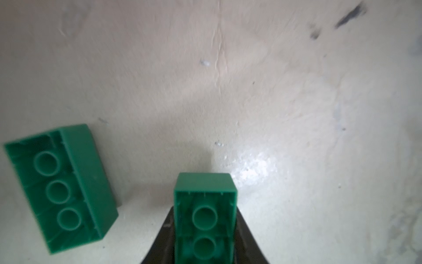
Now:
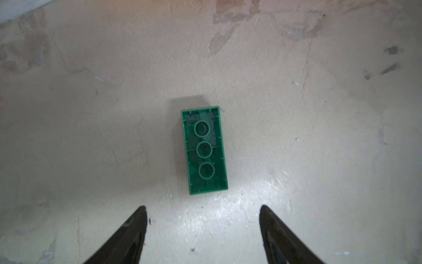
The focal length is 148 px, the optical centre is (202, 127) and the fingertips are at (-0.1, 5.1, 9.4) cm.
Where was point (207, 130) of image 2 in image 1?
[56, 164]
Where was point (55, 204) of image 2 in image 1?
out of view
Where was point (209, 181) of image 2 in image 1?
[75, 232]
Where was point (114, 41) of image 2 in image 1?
out of view
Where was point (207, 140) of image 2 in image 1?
[60, 178]
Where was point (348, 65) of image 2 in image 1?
[285, 20]
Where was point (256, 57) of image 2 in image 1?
[138, 33]
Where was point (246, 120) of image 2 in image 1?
[140, 129]
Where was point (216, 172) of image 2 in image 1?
[85, 220]
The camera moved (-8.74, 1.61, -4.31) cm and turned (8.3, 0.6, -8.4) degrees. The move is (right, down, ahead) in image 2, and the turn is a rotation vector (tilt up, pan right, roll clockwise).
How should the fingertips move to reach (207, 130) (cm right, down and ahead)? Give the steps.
In image 1: (56, 164)
Lens distortion: small
With the camera's turn undone = (56, 164) rotated by (-8.3, -0.6, 8.4) degrees = (42, 165)
Shift in x = 42 - 207 = -165 px
Pixels from centre = 42 - 202 = -160 px
Depth = (focal length · move right - pixels from centre · move ahead) / shift = (148 · (-8.74) - (-160) · (-4.31)) / (-165) = (-1293.52 - 689.6) / (-165) = -1983.12 / (-165) = 12.0 cm
Right of the camera = (x - centre x) · depth / focal length = (207 - 202) · 12.0 / 148 = 0.4 cm
Down from the camera = (y - centre y) · depth / focal length = (130 - 127) · 12.0 / 148 = 0.2 cm
Offset = (right, down, depth) - fingertips = (0.4, 0.2, 12.0) - (-0.1, 5.1, 9.4) = (0.5, -4.9, 2.6) cm
Between the fingers? no
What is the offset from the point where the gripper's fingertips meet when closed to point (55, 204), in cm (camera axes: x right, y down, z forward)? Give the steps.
In image 1: out of view, so can't triangulate
Estimated depth ≈ 13.4 cm
Right of the camera ≈ -13.3 cm
Down from the camera ≈ 6.6 cm
Offset = (right, down, depth) - fingertips = (-13.3, 6.6, 13.4) - (-0.1, 5.1, 9.4) = (-13.2, 1.5, 4.0) cm
Between the fingers? no
